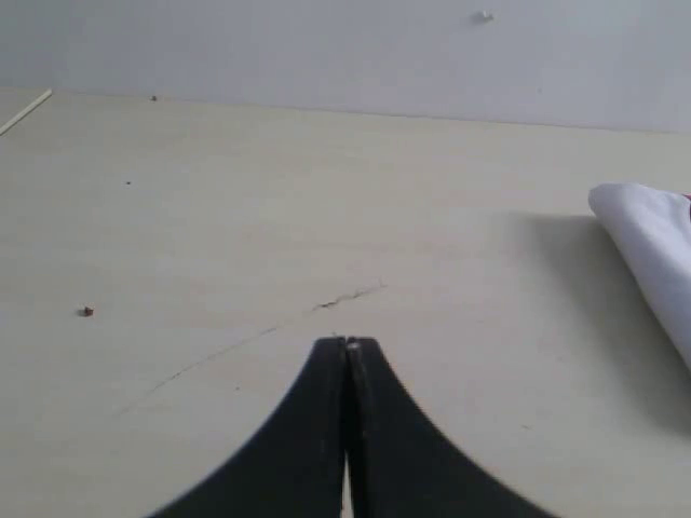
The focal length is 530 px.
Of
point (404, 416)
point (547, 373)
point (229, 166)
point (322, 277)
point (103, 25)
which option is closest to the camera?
point (404, 416)

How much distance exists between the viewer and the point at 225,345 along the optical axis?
0.341 m

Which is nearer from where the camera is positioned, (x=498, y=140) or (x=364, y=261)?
(x=364, y=261)

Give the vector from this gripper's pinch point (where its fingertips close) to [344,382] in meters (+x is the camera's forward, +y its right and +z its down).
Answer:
(-0.024, -0.001, -0.005)

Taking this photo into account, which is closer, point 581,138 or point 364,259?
point 364,259

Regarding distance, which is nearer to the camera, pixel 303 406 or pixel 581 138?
pixel 303 406

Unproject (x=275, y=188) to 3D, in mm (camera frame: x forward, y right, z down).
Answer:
(504, -64, -45)

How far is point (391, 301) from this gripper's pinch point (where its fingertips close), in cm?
26.7

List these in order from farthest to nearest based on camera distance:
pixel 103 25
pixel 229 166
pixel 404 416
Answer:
1. pixel 103 25
2. pixel 229 166
3. pixel 404 416

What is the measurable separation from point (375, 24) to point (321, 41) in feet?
0.213

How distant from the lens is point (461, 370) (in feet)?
1.102

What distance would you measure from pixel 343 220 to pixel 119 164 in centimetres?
23.3

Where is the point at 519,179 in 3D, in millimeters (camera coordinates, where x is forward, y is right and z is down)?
(551, 183, -57)

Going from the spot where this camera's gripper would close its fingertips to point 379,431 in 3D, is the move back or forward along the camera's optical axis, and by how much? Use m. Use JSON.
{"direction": "back", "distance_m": 0.041}

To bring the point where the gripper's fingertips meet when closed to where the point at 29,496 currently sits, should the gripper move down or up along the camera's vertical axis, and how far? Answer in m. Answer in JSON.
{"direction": "down", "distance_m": 0.094}

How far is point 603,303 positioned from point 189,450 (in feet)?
0.994

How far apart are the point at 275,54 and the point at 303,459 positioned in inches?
24.11

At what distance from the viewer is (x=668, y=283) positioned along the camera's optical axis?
363mm

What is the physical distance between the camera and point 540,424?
0.308 metres

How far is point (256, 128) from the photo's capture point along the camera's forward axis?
23.95 inches

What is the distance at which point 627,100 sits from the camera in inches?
26.17

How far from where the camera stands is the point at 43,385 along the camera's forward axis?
0.309m

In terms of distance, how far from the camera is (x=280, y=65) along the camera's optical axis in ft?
2.085

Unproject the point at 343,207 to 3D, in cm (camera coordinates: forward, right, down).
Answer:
(48.3, 0.1, -2.5)

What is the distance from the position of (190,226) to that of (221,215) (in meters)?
0.029

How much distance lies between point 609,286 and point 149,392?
13.31 inches

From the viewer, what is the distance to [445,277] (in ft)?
1.347
